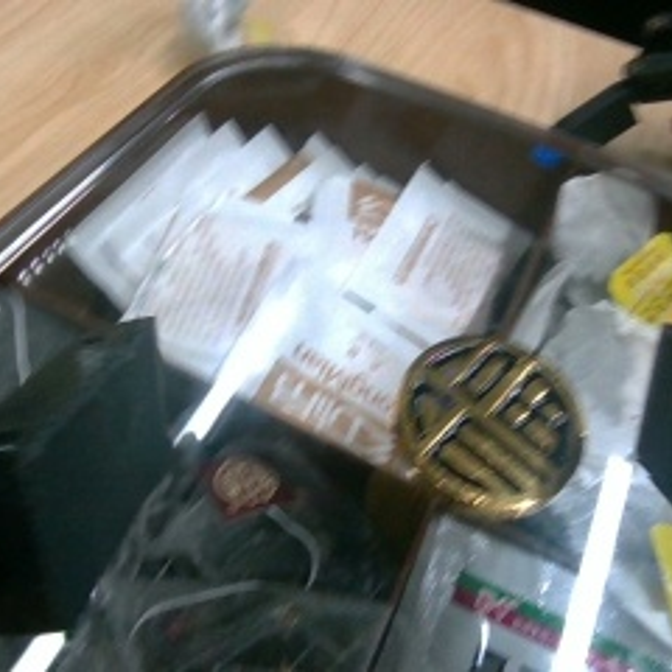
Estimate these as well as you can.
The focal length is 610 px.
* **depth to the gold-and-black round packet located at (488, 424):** 4.0 inches.
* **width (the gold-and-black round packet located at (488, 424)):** 1.2 inches.
